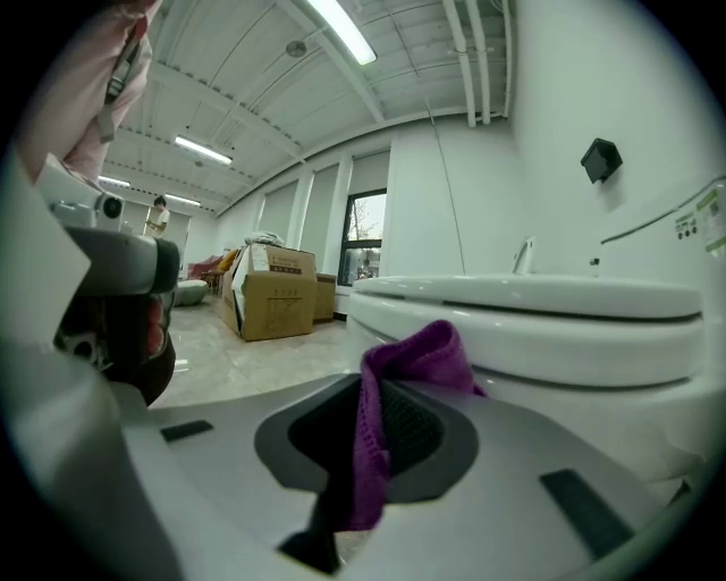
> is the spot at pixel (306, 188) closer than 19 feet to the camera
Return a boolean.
True
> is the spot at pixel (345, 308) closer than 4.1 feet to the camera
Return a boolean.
False
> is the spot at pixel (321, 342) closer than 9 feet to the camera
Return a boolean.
True
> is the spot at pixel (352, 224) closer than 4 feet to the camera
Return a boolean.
False
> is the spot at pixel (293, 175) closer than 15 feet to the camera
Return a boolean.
True
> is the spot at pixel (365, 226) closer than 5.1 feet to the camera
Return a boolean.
False
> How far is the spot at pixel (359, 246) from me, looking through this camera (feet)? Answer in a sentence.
Along the camera's viewing axis, the spot at pixel (359, 246) is 7.8 feet out.
